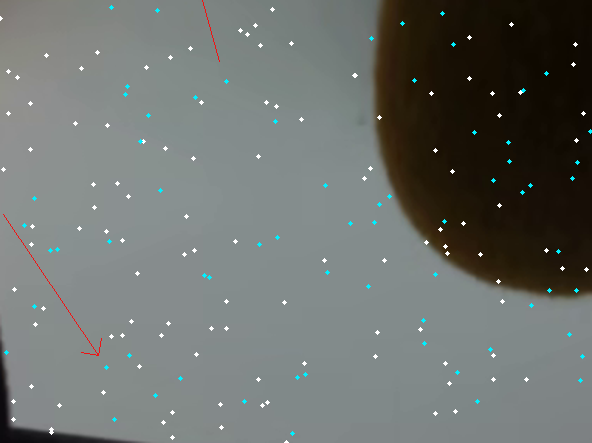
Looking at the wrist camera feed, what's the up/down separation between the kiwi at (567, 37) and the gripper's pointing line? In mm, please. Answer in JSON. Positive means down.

{"down_mm": -32}

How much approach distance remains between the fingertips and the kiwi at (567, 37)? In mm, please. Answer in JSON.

{"result_mm": 27}

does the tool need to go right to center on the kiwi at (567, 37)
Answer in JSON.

{"result": true}

